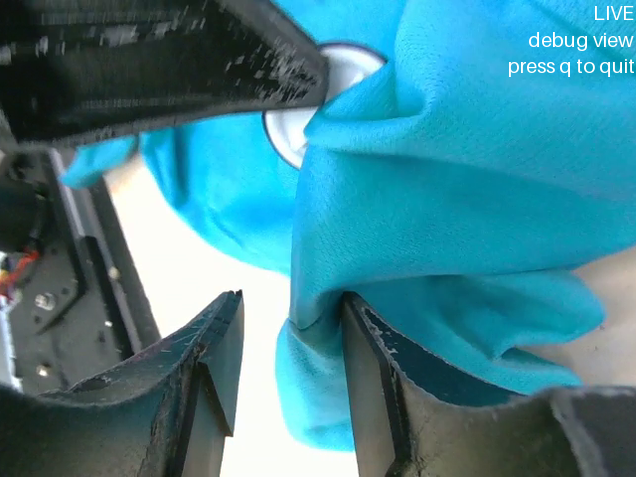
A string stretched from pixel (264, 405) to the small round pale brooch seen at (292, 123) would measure 16.6 cm.
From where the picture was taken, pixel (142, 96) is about 10.8 cm away.
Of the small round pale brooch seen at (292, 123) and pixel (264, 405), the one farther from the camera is pixel (264, 405).
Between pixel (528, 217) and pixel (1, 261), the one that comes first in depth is pixel (528, 217).
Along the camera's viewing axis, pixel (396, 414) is 7.0 cm out.
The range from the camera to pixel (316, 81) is 11.4 cm.
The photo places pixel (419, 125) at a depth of 10.6 cm.
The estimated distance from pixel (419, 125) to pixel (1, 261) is 43.5 cm.
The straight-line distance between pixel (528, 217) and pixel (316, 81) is 7.4 cm.
